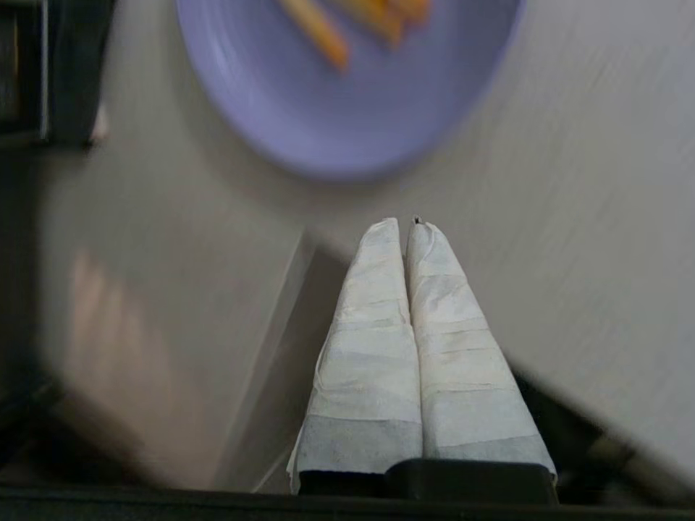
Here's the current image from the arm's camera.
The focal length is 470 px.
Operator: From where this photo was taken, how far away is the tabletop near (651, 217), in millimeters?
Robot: 226 millimeters.
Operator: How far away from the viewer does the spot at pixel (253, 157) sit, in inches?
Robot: 12.2 inches.
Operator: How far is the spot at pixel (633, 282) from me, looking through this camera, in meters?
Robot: 0.240 meters.
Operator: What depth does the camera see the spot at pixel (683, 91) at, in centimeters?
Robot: 20.3 centimeters.
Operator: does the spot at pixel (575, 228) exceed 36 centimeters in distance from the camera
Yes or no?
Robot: No.
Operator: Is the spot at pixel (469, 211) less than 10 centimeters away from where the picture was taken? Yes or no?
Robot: No.
